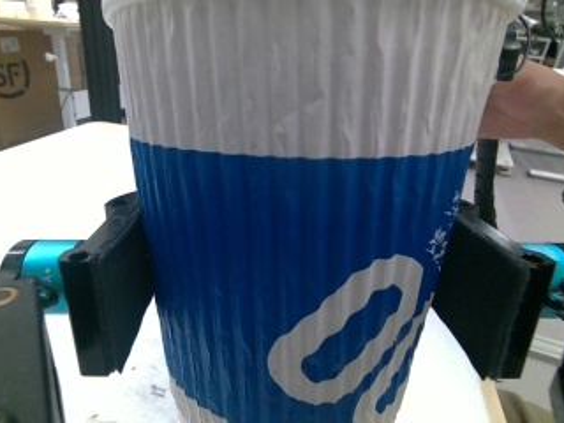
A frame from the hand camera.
Check: point 118,101 nearer than 60 centimeters to camera? Return a boolean.
false
Check: the cup seen at 300,177 nearer than 3.4 centimeters to camera? Return a boolean.
false
Check: point 230,187 nearer than 3.2 centimeters to camera? Return a boolean.
false
Check: point 74,50 nearer than 400 centimeters to camera? Return a boolean.
true
Check: point 13,22 nearer than 100 centimeters to camera? Return a boolean.
false
Check: point 29,152 nearer than 90 centimeters to camera? Return a boolean.
true
Which lies at a shorter distance from the camera: point 342,247 or point 489,136?
point 342,247
Measure how far the cup seen at 300,177 and point 74,50 are from each other. (Unit: cm) Digits only.
242.0
